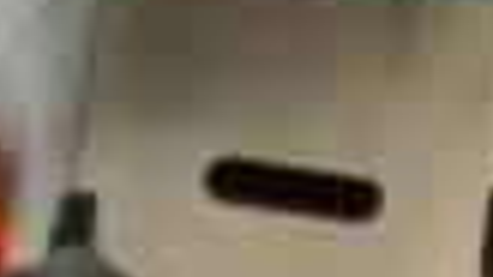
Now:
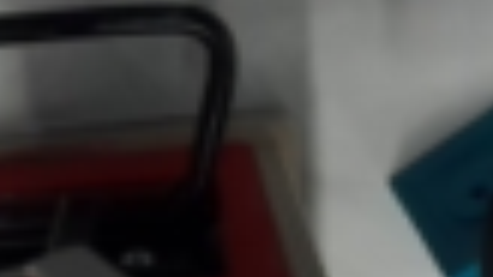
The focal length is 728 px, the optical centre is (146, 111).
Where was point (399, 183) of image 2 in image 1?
out of view
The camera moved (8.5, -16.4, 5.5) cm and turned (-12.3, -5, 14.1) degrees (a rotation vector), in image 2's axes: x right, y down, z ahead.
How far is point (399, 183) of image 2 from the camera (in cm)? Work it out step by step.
Same point in image 1: out of view, so can't triangulate
Depth by eye ≈ 25.8 cm
